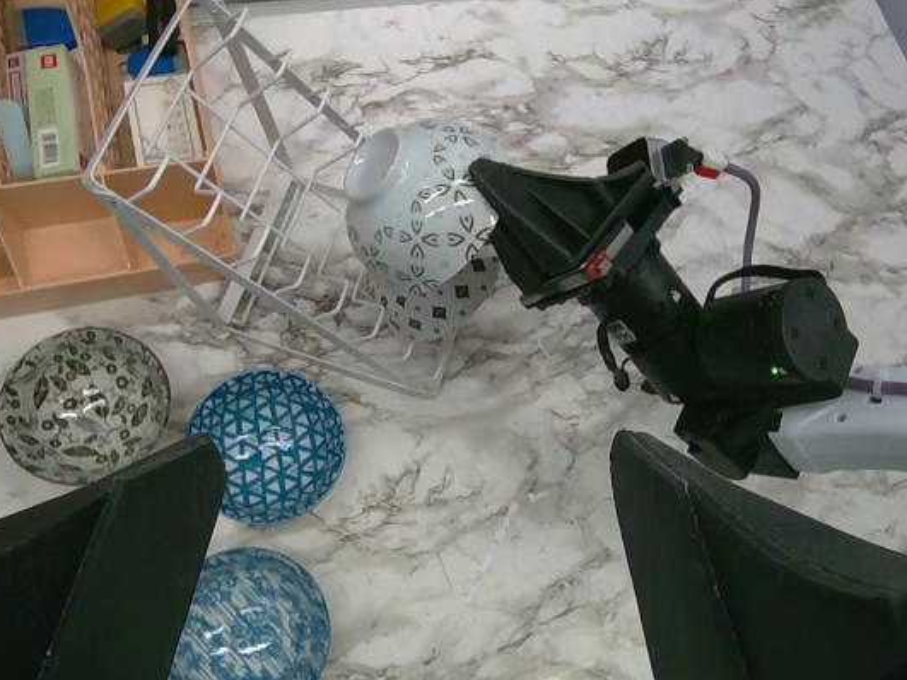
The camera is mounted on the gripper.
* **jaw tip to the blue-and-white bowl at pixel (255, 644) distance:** 16.5 inches
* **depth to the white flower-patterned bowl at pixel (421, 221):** 15.2 inches
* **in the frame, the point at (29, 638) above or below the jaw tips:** below
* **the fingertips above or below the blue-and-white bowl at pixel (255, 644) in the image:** above
